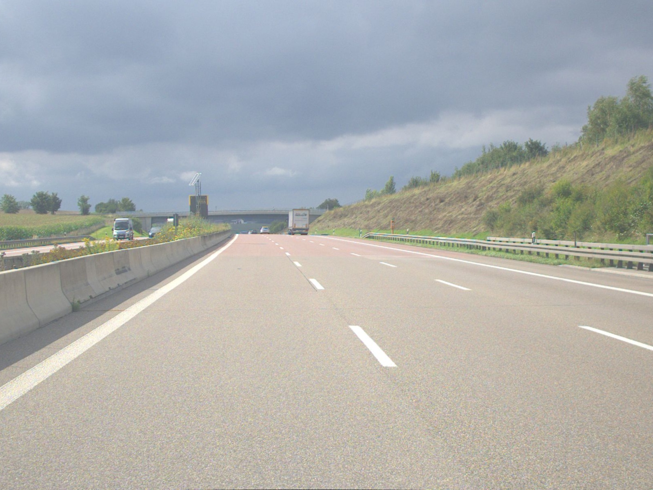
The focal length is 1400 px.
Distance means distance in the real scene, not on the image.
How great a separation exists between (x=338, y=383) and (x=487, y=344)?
16.8ft

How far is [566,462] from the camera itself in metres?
9.18

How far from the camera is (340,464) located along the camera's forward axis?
8.93 m

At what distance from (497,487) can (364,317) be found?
1478cm

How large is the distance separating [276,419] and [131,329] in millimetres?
8957

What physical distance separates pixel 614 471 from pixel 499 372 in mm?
5987

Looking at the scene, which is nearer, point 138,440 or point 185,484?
point 185,484

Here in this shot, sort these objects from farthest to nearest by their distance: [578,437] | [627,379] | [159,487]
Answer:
[627,379] > [578,437] > [159,487]

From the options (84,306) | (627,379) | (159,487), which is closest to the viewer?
(159,487)

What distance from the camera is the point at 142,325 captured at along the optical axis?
20484 mm

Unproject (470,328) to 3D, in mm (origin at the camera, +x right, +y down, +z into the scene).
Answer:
(2154, 1241, 20952)

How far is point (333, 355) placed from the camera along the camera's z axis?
646 inches

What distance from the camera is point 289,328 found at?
20.2 metres

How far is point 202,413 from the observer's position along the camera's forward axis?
11.3 m

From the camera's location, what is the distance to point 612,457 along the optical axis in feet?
31.1

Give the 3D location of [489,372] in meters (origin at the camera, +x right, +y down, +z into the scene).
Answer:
(1.72, 1.34, 14.84)

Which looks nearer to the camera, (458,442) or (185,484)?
(185,484)

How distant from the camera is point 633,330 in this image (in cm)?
2080

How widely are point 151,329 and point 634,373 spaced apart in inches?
294

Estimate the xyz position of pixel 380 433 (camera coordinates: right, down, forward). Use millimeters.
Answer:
(402, 1389, 10420)

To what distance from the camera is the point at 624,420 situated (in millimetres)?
11077

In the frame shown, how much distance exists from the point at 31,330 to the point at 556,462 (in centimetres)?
1069

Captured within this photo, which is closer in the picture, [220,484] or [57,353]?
[220,484]
